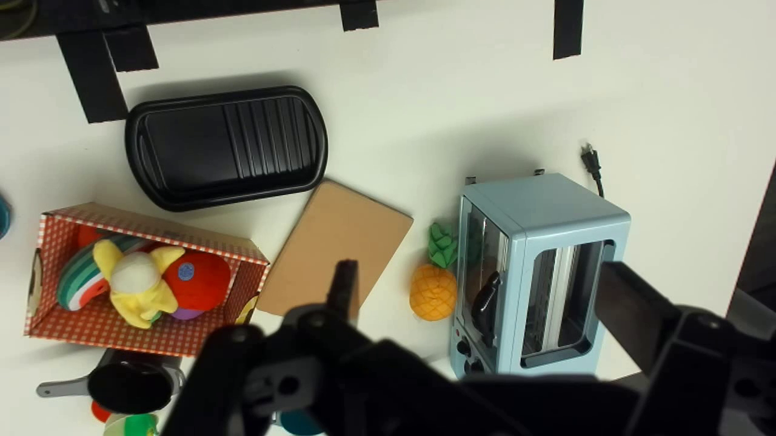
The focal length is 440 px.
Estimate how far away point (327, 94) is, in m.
0.638
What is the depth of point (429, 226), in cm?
78.2
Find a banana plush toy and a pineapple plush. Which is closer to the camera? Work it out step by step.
Banana plush toy: at (141, 294), depth ≈ 54.1 cm
Pineapple plush: at (432, 288), depth ≈ 74.3 cm
Depths: 54.1 < 74.3
Answer: banana plush toy
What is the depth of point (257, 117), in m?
0.618
